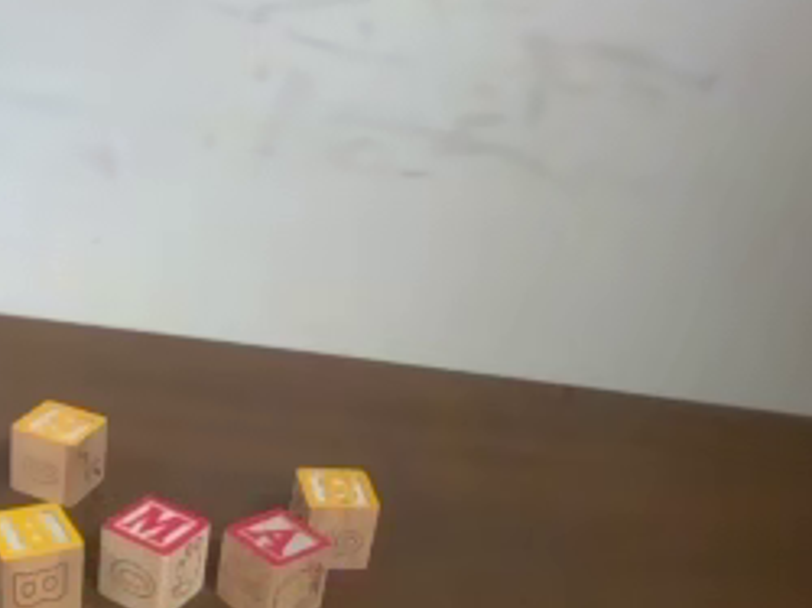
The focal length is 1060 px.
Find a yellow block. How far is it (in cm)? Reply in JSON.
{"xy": [27, 531], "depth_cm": 38.3}
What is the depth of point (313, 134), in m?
0.572
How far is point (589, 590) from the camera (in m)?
0.456
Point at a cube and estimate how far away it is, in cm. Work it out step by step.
Position in the image: (157, 534)
Endpoints: (103, 538), (202, 577)
Size in the image = √((202 - 103)² + (577 - 538)²) = 106 px
Real size ≈ 4.0 cm
Depth = focal length · real size / size in the image = 1060 · 4.0 / 106 = 40.0 cm
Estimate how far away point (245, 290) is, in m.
0.617
